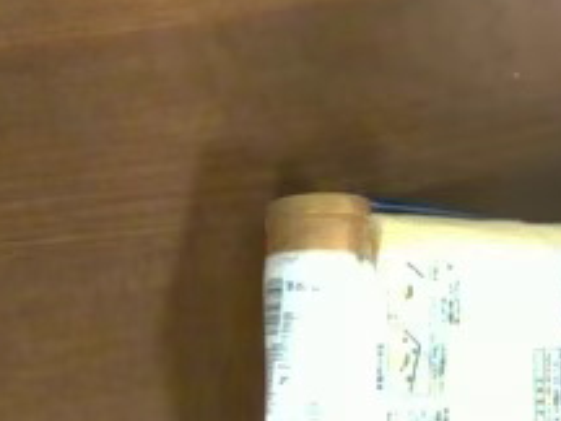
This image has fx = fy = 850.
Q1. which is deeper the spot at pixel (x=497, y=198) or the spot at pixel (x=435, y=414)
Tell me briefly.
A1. Probably the spot at pixel (x=497, y=198).

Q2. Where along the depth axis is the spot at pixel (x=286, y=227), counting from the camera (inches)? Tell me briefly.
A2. About 15.4in from the camera.

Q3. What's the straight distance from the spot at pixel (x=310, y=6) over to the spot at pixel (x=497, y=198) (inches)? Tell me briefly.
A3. ~5.5in

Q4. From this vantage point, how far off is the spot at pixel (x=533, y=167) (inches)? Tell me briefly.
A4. The spot at pixel (x=533, y=167) sits about 18.8in away.

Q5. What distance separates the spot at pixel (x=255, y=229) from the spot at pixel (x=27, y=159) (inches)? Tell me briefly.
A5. That's roughly 4.7in.

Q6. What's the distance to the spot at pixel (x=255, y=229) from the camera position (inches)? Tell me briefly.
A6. Around 16.9in.

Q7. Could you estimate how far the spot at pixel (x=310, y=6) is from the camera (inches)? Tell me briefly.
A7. 18.1in from the camera.

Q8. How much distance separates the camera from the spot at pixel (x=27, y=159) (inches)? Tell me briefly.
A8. Estimated at 15.9in.

